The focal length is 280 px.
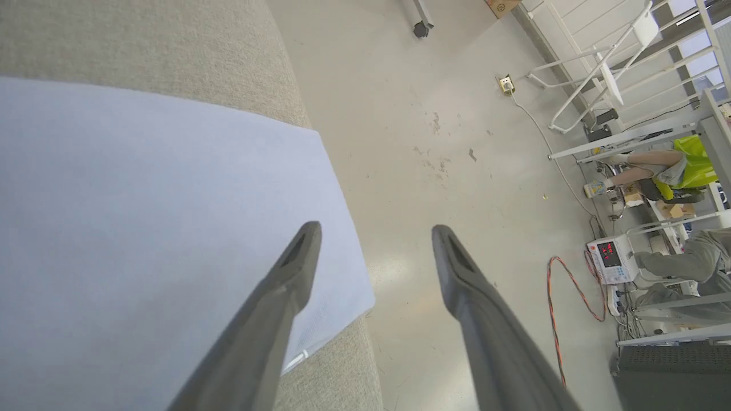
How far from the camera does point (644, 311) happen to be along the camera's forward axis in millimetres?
1732

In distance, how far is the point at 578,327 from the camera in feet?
3.849

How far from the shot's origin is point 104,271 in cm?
11.7

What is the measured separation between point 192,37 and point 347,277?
0.627ft

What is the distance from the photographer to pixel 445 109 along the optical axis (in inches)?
41.45

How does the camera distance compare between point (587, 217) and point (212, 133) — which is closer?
point (212, 133)

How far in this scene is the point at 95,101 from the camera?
13.0 centimetres

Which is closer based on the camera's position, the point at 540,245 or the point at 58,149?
the point at 58,149

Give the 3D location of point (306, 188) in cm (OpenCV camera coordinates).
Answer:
(-4.1, -1.2, 19.7)

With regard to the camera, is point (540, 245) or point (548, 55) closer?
point (540, 245)

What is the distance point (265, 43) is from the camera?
22.2 cm

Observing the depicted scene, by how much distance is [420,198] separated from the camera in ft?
2.607

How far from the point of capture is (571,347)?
1086mm

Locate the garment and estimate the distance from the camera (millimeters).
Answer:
(143, 200), 133 millimeters

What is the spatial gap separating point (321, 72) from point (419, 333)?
0.686m

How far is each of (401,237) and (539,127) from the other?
58.54 inches

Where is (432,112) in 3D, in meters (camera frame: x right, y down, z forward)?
(0.233, -0.327, 0.985)

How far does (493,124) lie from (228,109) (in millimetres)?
1324
